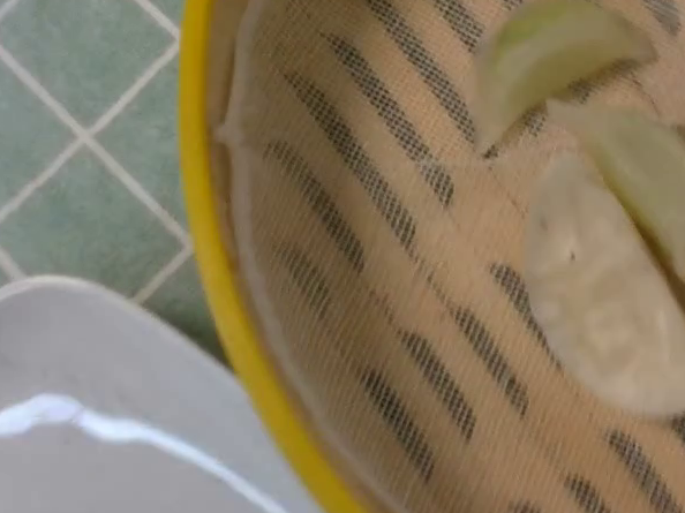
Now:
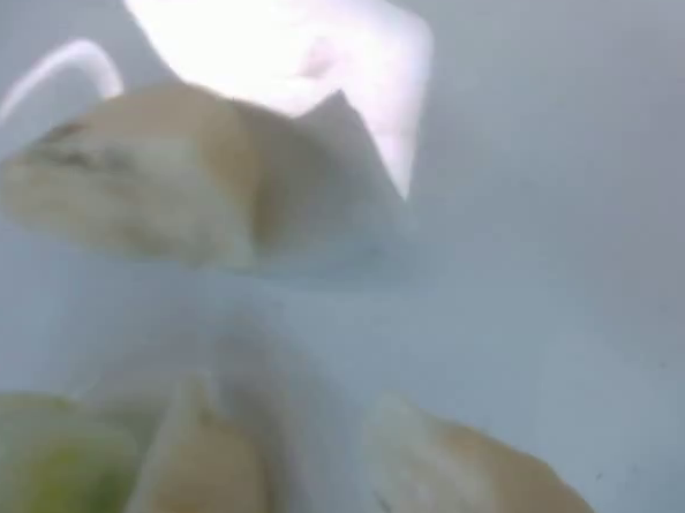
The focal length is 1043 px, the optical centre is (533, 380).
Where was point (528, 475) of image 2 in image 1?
out of view
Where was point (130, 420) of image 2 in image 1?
out of view
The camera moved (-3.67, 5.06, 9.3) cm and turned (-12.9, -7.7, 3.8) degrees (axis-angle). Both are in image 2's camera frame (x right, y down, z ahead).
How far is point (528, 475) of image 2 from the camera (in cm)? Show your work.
Same point in image 1: out of view, so can't triangulate
Depth: about 12.2 cm
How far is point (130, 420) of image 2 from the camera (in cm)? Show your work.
Same point in image 1: out of view, so can't triangulate
Depth: about 20.7 cm
